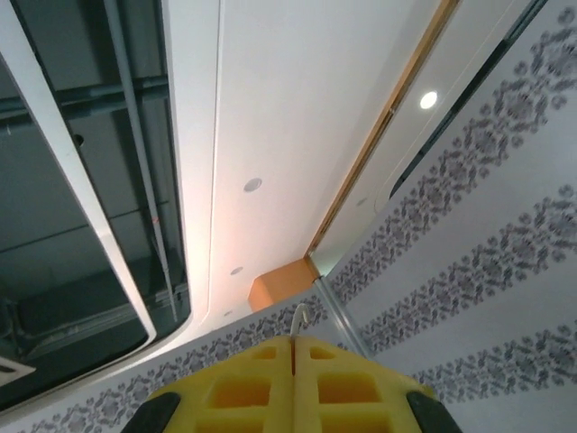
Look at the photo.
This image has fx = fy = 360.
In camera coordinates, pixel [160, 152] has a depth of 289 centimetres.
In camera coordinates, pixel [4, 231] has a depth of 285 centimetres.
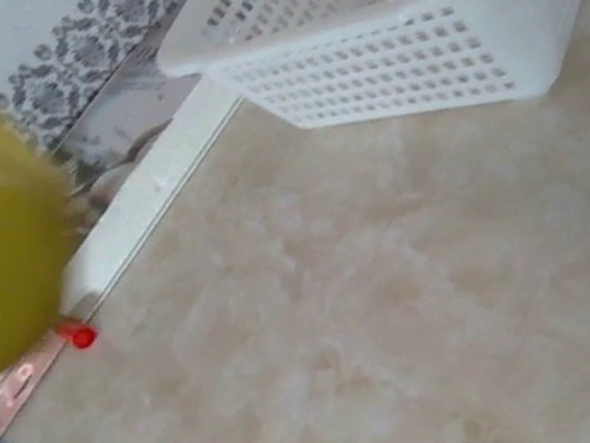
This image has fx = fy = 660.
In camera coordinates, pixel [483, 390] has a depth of 28 centimetres.
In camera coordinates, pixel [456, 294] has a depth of 32 centimetres.
